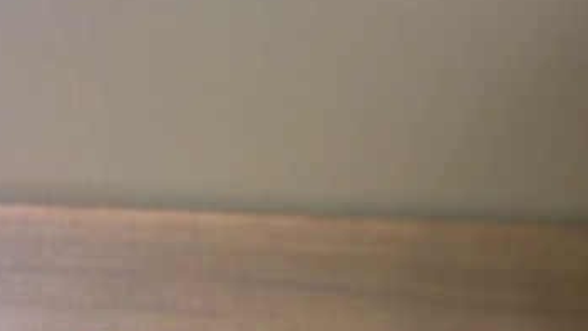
[request] Estimate how far pixel (46,164) lies from pixel (106,224) in the physical scene. Report lengths in mm. Roughly is fine. Don't use digits.
[reply] eighty-nine millimetres
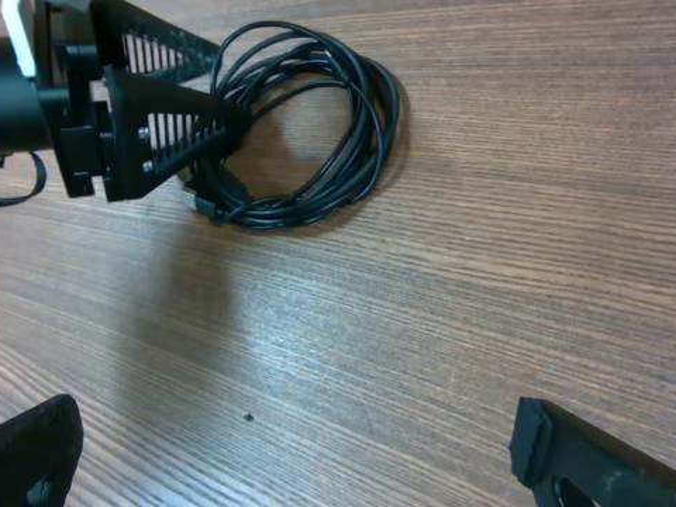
[request] Estimate how far pixel (616,310) lies from pixel (273,380) in the physical scene. Report lengths in mm. Roughly is fine. Don't use digits.
[reply] one hundred sixty-one millimetres
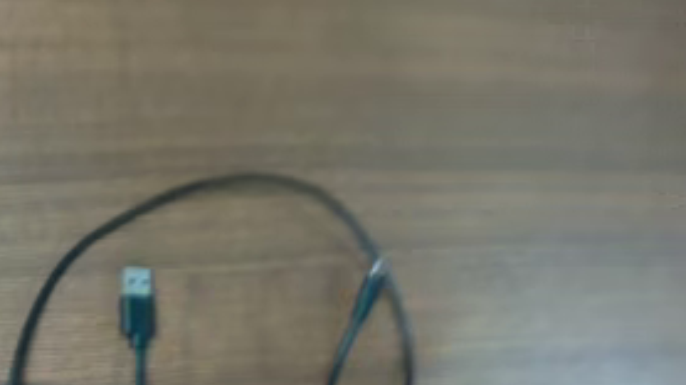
[request] Estimate how far pixel (354,191) lies from pixel (593,92) in the physical scene. Report lengths in mm. Roughly is fine. Don't use digits.
[reply] one hundred seventy-two millimetres
